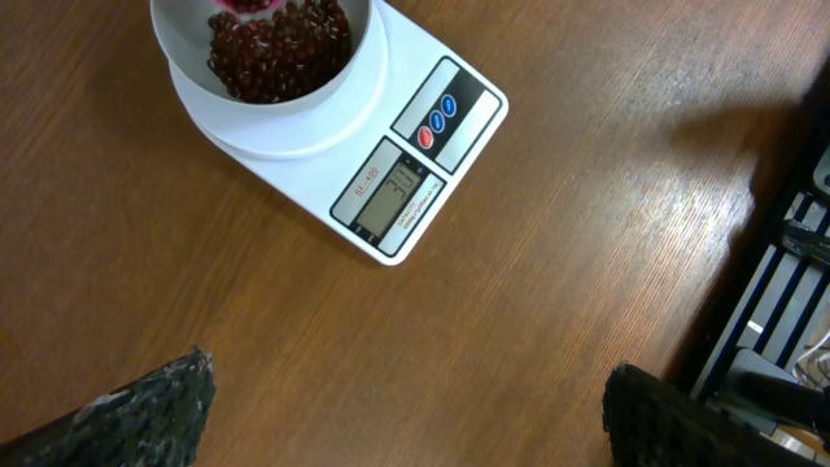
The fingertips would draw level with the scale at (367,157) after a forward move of 0.216 metres.
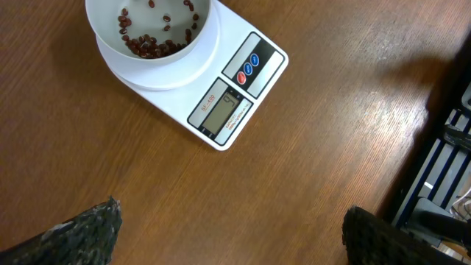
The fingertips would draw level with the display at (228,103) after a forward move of 0.213 metres.
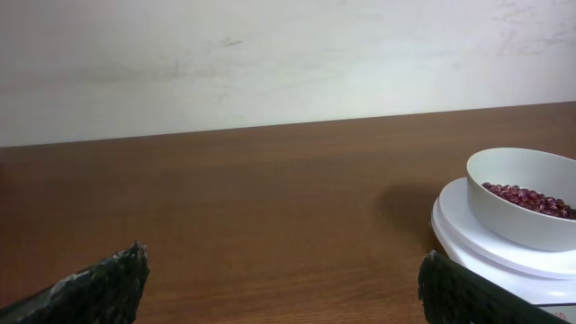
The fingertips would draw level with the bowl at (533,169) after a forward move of 0.210 metres.
